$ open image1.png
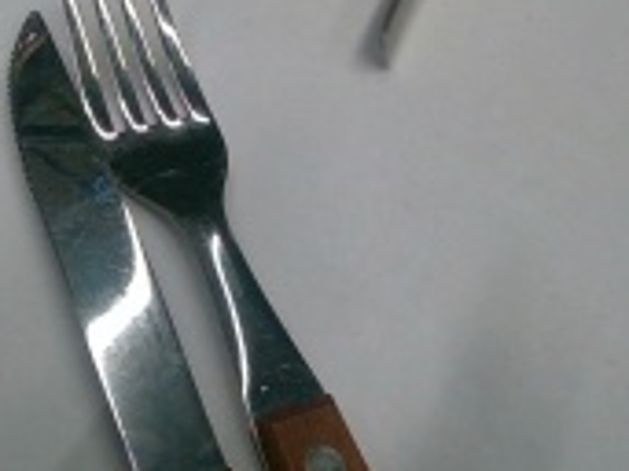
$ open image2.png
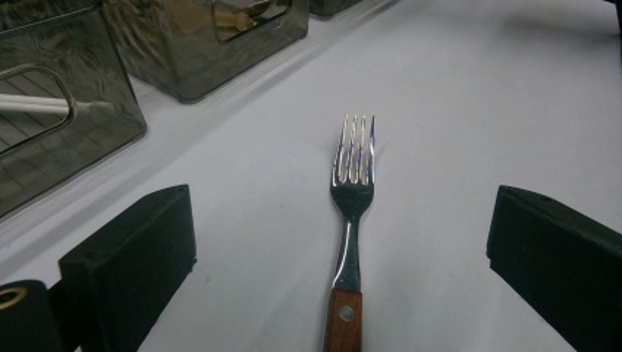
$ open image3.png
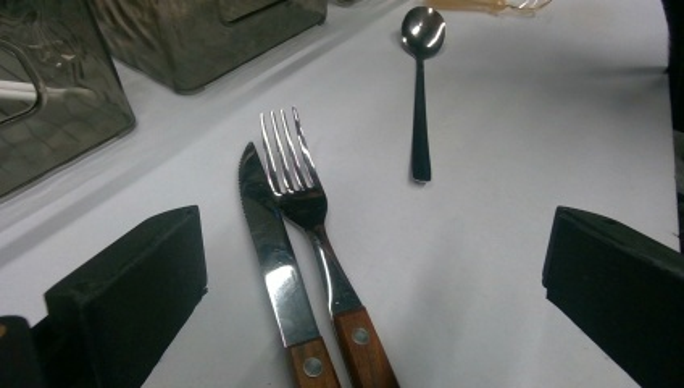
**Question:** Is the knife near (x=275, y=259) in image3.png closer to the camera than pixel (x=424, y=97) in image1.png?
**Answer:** Yes.

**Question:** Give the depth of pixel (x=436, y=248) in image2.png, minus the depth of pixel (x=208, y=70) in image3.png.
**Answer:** -5.2 cm.

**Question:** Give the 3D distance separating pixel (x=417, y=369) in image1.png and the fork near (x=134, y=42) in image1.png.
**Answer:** 9.1 cm.

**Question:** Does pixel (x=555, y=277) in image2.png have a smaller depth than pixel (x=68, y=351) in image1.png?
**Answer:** Yes.

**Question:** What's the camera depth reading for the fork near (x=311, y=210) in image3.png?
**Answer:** 16.2 cm.

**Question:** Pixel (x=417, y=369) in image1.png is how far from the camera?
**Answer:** 14.1 cm.

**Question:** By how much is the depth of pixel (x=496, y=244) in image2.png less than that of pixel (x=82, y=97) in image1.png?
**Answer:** 7.8 cm.

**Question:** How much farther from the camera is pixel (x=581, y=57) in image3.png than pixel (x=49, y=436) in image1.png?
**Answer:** 17.9 cm.

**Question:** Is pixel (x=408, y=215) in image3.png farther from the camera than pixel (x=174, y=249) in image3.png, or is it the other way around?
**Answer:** Pixel (x=408, y=215) in image3.png.

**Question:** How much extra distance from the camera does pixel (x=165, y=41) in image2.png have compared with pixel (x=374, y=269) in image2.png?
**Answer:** 4.1 cm.

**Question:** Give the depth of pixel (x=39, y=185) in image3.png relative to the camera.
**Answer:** 15.9 cm.

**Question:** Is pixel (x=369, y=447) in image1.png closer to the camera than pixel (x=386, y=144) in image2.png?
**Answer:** Yes.

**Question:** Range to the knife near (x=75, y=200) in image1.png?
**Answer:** 14.2 cm.

